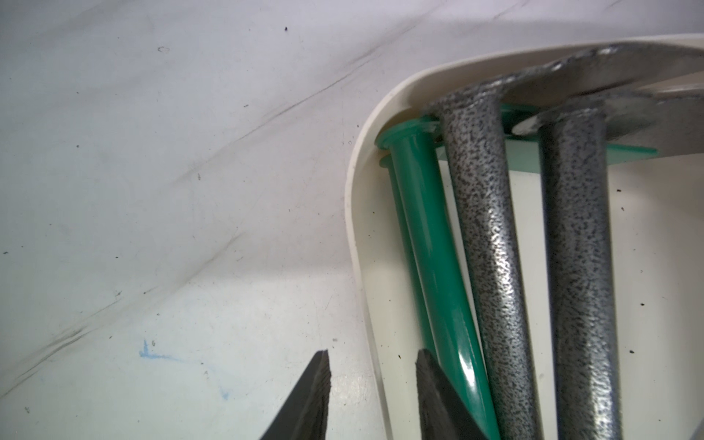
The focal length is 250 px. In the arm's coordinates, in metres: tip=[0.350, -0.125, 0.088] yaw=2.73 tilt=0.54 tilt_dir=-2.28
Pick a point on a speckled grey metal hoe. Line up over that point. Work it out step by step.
Speckled grey metal hoe: pixel (624, 65)
Where the gripper would land: (344, 305)
Gap right in the picture ≈ 0.079 m
Gap up in the picture ≈ 0.096 m
Picture right, in the arm's axes = (cos(yaw), sin(yaw)) = (cos(2.73), sin(2.73)) = (-0.916, 0.400)
Picture up, in the arm's axes = (-sin(yaw), cos(yaw)) = (-0.400, -0.916)
Move = gap right × picture right + gap up × picture up = 0.079 × (-0.916, 0.400) + 0.096 × (-0.400, -0.916) = (-0.111, -0.056) m
Goal = tip + move = (0.350, -0.125) + (-0.111, -0.056) = (0.239, -0.181) m
Distance to move = √((-0.111)² + (-0.056)²) = 0.124 m
Lined up before the move (within 0.02 m)? 0.124 ≥ 0.02, so no
